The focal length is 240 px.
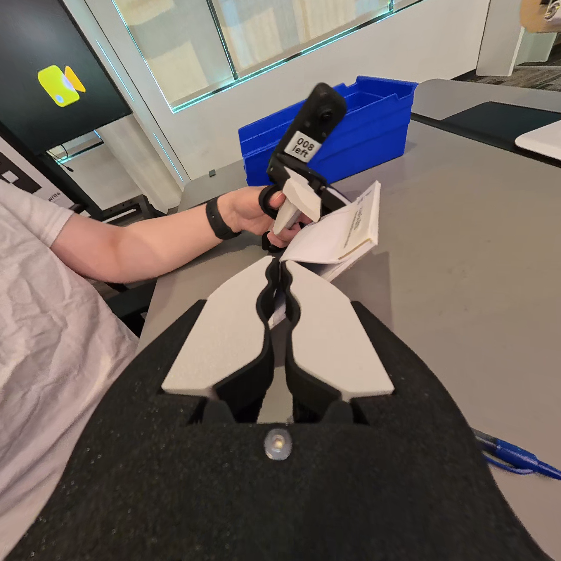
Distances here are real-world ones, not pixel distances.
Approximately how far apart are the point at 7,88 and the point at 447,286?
194.4 centimetres

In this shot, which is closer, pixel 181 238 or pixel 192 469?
pixel 192 469

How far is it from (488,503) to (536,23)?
48.8 cm

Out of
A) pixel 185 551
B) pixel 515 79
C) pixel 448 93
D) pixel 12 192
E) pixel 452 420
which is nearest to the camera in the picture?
pixel 185 551

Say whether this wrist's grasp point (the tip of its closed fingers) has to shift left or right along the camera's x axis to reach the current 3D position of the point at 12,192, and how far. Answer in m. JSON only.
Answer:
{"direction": "left", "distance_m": 0.349}

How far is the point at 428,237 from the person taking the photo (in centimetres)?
28.0

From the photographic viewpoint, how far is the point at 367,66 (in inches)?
91.92

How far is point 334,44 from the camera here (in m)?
2.19

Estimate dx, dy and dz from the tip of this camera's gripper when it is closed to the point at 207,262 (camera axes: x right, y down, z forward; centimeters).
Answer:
(-12.1, -2.0, 24.9)

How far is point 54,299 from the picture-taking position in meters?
0.31

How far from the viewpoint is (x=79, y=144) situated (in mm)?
2348

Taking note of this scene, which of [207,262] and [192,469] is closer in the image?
[192,469]

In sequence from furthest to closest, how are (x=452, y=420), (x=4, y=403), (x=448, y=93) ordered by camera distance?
(x=448, y=93) > (x=4, y=403) > (x=452, y=420)

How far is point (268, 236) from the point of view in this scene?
0.31m

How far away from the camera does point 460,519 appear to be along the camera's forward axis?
40mm

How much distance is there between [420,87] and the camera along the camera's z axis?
62.8cm

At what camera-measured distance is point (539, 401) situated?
15.7cm

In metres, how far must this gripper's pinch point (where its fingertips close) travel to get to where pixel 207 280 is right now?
0.24

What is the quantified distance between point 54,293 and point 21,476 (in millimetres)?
199

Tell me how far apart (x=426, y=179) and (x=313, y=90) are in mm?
216

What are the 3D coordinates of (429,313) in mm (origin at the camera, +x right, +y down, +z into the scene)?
(139, 31, 220)

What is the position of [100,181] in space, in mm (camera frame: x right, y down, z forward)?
(-1938, -1072, 2537)

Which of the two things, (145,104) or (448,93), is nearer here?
(448,93)

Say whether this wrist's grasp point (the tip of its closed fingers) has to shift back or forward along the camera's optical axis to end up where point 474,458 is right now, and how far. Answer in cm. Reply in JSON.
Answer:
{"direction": "back", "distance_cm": 9.2}

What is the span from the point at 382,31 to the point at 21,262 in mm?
3237

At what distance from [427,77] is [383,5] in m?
0.80

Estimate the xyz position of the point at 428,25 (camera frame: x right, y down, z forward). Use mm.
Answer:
(1398, -2403, 2219)
